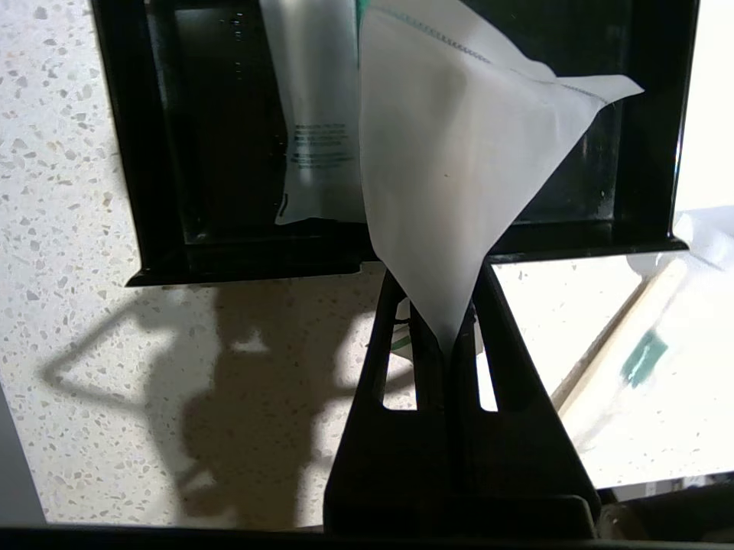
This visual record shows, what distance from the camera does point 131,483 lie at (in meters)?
0.274

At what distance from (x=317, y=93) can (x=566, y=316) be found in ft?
0.533

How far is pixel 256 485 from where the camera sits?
0.274 metres

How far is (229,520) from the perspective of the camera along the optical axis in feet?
0.911

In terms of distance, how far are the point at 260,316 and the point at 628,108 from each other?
19.4 centimetres

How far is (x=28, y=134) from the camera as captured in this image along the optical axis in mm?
229

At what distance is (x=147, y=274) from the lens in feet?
0.632

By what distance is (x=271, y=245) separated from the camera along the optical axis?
0.217m

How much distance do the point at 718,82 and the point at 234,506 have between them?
0.326 metres

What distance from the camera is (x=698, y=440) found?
26.8 centimetres

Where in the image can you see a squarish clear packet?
(456, 176)

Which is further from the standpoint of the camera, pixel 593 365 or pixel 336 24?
pixel 593 365

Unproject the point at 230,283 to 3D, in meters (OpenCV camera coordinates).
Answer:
(-0.066, 0.004, 0.247)

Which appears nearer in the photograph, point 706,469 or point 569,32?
point 569,32

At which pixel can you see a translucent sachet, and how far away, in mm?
(311, 114), 202 mm

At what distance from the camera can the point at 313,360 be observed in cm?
25.7

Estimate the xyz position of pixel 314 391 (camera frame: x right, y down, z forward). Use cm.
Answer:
(-2.7, 6.1, 26.1)

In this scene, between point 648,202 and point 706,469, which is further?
point 706,469

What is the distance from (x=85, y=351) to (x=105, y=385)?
0.066 feet
